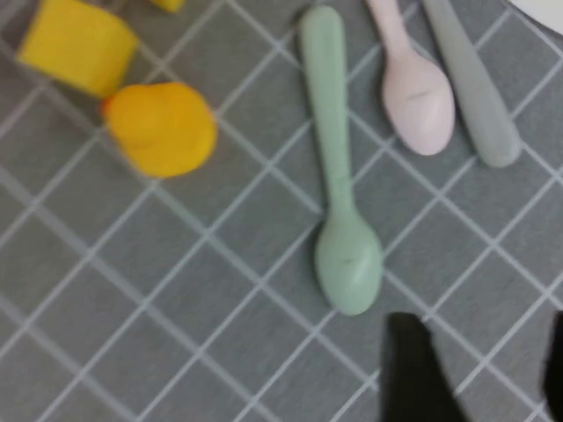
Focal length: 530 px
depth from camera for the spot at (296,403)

0.293 metres

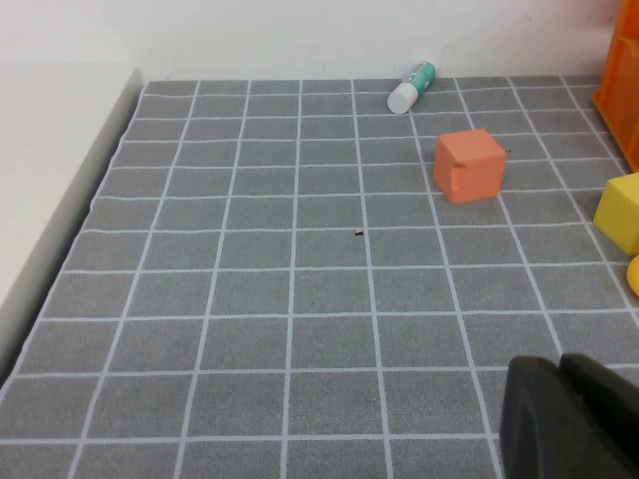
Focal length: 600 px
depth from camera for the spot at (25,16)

0.560 metres

